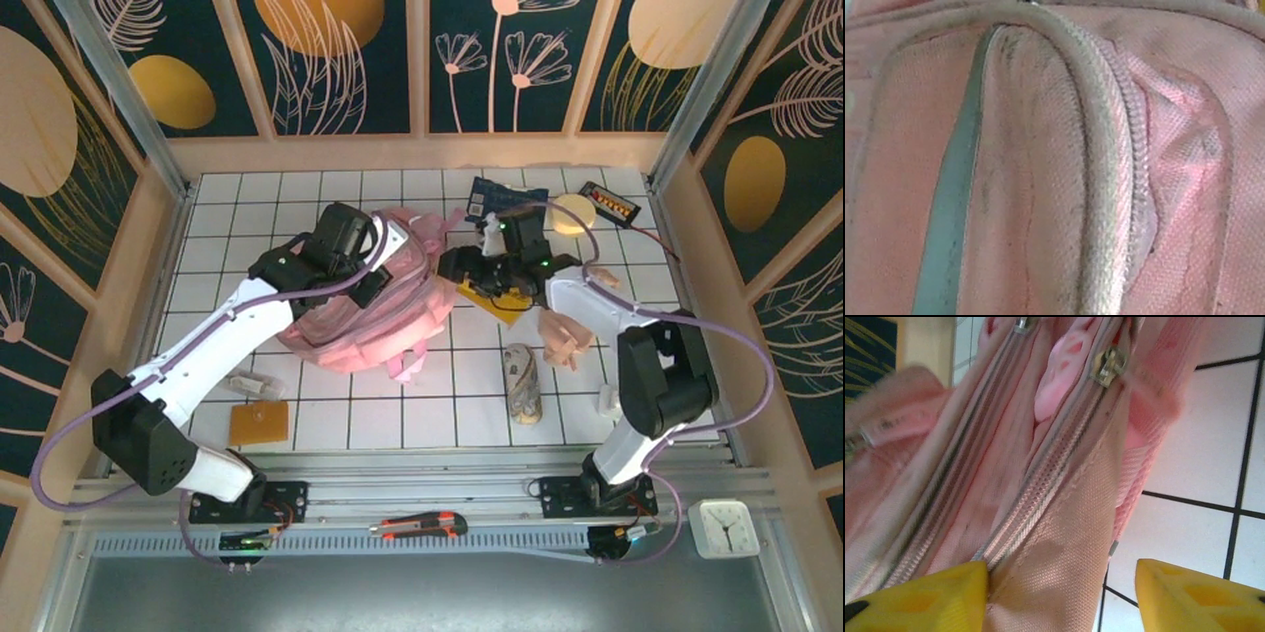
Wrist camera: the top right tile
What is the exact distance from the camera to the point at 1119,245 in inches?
3.30

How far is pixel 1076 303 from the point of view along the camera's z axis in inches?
3.20

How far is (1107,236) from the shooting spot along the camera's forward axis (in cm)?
8.4

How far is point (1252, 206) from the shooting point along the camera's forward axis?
0.352 feet

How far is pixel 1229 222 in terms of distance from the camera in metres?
0.107

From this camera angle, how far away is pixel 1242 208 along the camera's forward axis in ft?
0.353

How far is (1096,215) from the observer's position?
8.6cm

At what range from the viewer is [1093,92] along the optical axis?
9.7 cm

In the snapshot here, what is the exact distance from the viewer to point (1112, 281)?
8.1cm
